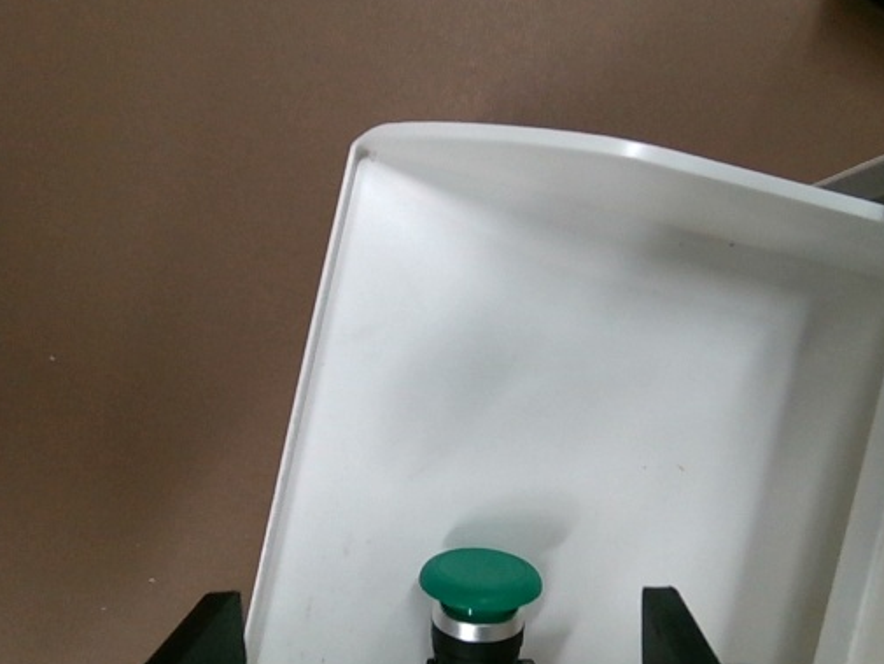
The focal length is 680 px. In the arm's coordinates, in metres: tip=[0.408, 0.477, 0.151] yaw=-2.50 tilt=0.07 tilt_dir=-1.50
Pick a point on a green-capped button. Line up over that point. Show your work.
Green-capped button: at (480, 584)
Spot straight below the gripper: (446, 521)
Offset right in the picture ≈ 0.011 m
Offset up in the picture ≈ -0.011 m
Picture right, in the arm's axes = (cos(yaw), sin(yaw)) = (cos(-2.50), sin(-2.50)) = (-0.801, -0.598)
Picture up, in the arm's axes = (-sin(yaw), cos(yaw)) = (0.598, -0.801)
Move = offset right * picture right + offset up * picture up = 0.011 * (-0.801, -0.598) + (-0.011) * (0.598, -0.801) = (-0.015, 0.002) m
New position = tip + move = (0.408, 0.477) + (-0.015, 0.002) = (0.393, 0.479) m
Distance to move = sqrt((-0.015)^2 + 0.002^2) = 0.015 m
Already lined up (within 0.02 m)? 0.015 < 0.02, so yes
